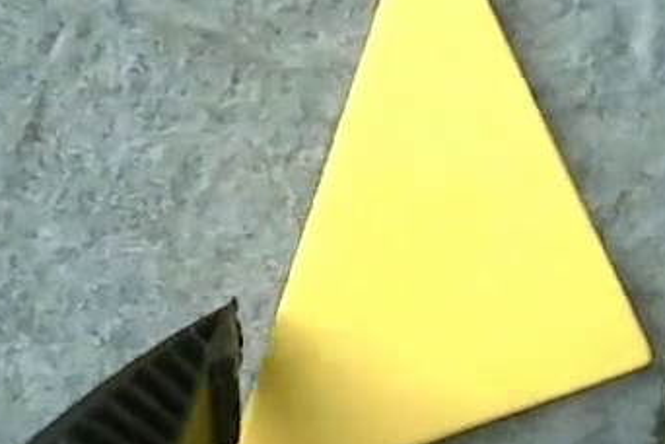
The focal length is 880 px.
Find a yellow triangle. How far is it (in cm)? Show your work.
Location: (452, 300)
Edge pixels: (318, 193), (622, 294)
Span in pixels = √((622 - 318)² + (294 - 193)²) = 320 px
True span ≈ 4.4 cm
Depth = focal length · true span / span in pixels = 880 · 4.4 / 320 = 12.1 cm
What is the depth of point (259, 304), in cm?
13.3
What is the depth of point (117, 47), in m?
0.126
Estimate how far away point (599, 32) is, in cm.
11.3
